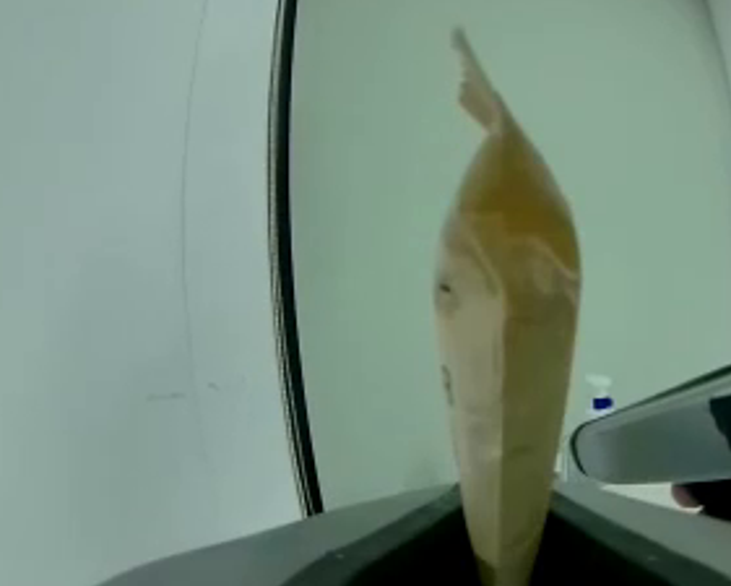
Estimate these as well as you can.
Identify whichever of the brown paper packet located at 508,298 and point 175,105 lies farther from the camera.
point 175,105
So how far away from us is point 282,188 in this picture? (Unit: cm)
61.4 cm
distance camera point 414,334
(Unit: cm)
63.8 cm
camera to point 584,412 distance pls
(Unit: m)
0.690 m
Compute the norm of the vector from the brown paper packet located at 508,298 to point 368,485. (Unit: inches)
24.8 in
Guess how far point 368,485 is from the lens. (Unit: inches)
23.8 in
